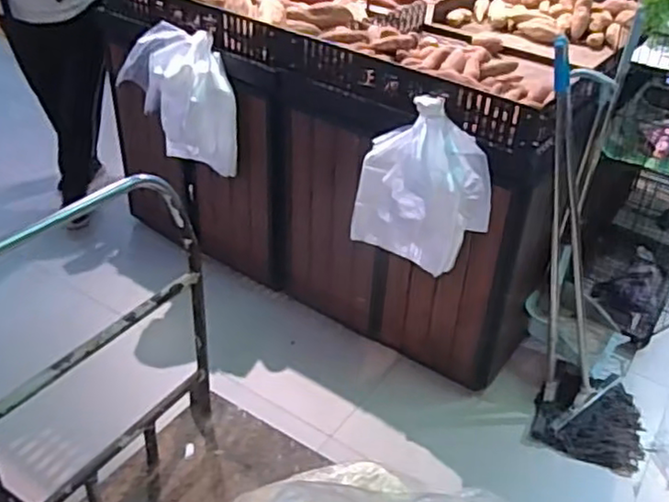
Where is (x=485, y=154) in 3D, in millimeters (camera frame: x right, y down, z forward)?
(393, -252, 1667)

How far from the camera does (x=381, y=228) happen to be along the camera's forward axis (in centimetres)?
188.6

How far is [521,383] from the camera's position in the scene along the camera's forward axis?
2124mm

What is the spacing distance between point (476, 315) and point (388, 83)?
722 mm

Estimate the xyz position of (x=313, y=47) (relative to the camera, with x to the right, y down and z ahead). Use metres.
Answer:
(-0.060, -0.600, 1.922)

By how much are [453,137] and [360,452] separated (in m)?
0.94

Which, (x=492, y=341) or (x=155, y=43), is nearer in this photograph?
(x=492, y=341)

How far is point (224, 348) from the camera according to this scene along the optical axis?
90.24 inches

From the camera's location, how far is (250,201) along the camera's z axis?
95.09 inches

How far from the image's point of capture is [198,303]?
1.53 meters

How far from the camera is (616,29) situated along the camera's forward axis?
2.56m

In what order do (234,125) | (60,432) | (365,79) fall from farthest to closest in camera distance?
(234,125)
(60,432)
(365,79)

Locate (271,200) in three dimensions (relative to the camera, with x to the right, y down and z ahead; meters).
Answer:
(-0.219, -0.180, 2.346)

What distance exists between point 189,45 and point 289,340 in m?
1.04

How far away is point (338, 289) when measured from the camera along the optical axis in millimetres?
2284

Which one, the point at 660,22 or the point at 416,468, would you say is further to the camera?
the point at 660,22

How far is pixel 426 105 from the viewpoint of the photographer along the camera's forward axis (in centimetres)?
168.8

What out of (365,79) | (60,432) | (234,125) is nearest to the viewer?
(365,79)

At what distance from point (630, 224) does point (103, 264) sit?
217.9cm

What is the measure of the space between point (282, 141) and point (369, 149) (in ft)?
1.56

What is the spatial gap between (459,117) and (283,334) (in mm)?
1062

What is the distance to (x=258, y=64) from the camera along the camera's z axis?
209.4 cm
